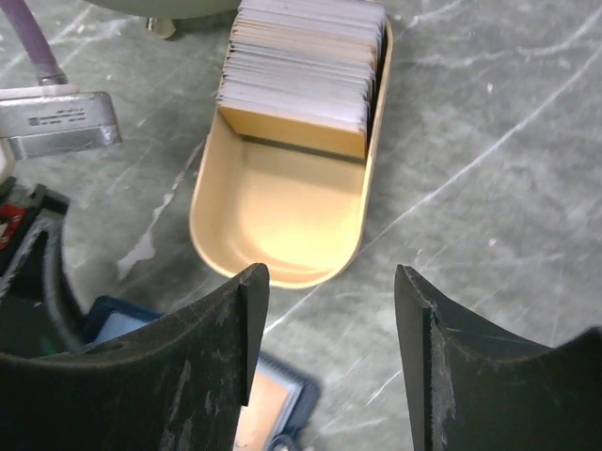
By my estimate, the point at (x=399, y=145) is 27.7cm from the camera.
The image puts the point at (x=470, y=182) at a depth of 26.4cm.
By my estimate, the point at (x=405, y=63) is 28.4cm from the camera.
The real-world distance between the point at (x=191, y=267) and the point at (x=399, y=145) is approximately 16.7cm.
